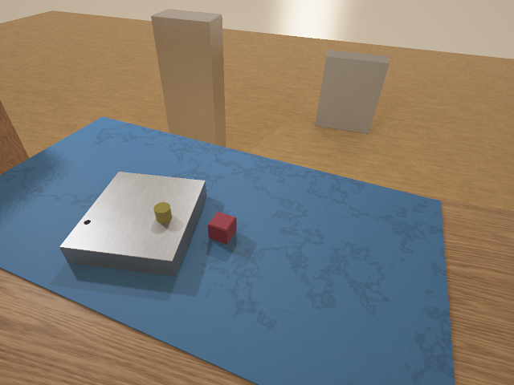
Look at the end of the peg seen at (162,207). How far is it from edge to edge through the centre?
approx. 0.019 m
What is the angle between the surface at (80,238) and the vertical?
approx. 90°
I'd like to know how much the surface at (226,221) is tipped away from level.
approx. 1°
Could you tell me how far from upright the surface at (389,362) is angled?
approx. 90°
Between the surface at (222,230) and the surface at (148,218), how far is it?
approx. 0.091 m
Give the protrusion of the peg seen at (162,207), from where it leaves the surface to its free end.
approx. 0.016 m
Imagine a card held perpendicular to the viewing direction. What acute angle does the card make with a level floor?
approx. 50°
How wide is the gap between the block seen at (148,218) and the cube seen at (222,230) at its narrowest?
approx. 0.023 m
